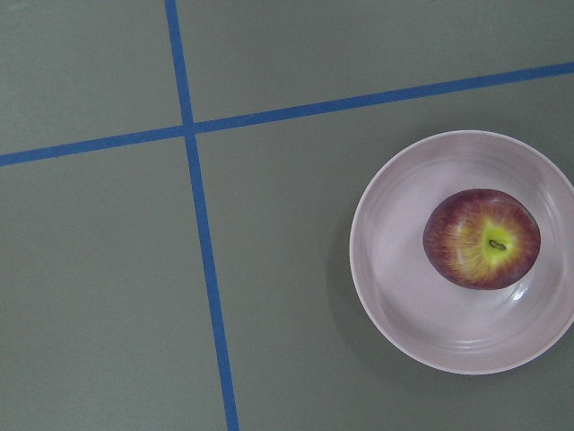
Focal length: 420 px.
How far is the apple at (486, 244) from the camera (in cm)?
29.8
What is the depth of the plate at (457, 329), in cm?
34.7
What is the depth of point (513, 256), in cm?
29.9
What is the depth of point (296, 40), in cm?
38.2
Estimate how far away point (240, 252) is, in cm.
37.5
